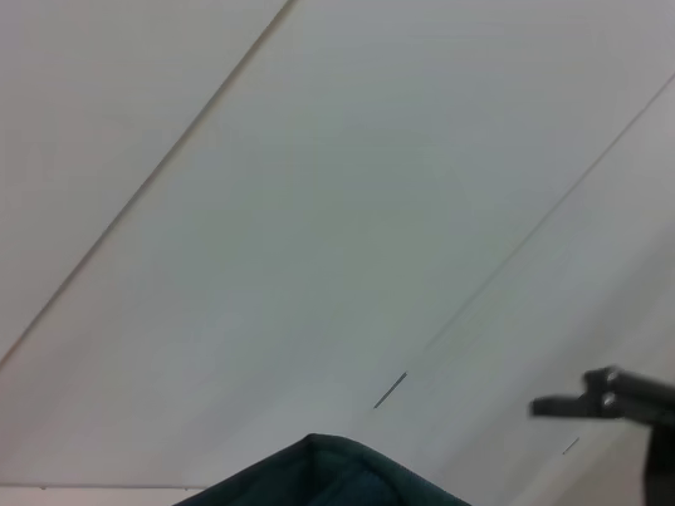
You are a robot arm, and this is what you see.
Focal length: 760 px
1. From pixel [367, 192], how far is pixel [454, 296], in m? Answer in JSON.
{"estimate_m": 0.207}
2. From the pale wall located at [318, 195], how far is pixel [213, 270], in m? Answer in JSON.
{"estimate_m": 0.073}
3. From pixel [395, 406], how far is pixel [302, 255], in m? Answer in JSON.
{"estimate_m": 0.298}
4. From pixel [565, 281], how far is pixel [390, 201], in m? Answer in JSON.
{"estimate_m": 0.361}
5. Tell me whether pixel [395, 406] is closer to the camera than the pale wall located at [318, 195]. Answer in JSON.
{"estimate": false}
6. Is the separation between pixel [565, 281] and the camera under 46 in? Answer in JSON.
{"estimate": true}
